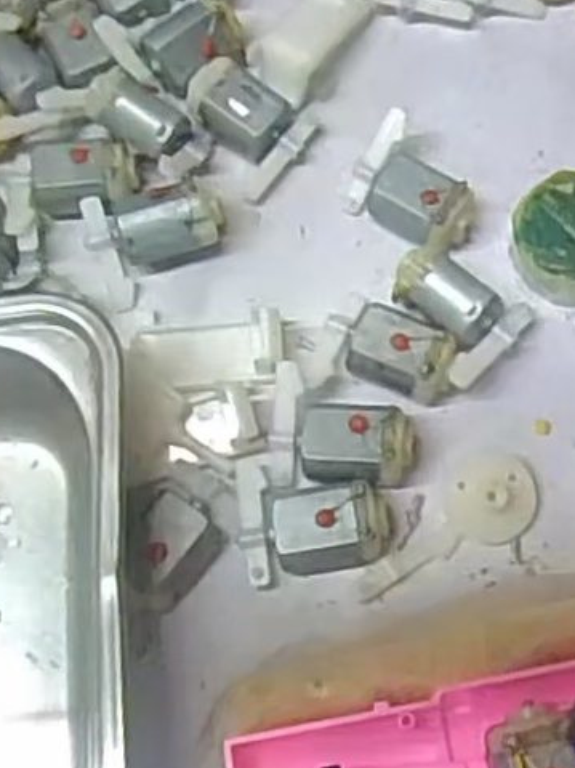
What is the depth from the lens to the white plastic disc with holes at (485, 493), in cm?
27.1
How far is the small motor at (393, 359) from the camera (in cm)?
27.9
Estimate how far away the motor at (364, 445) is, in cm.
26.7
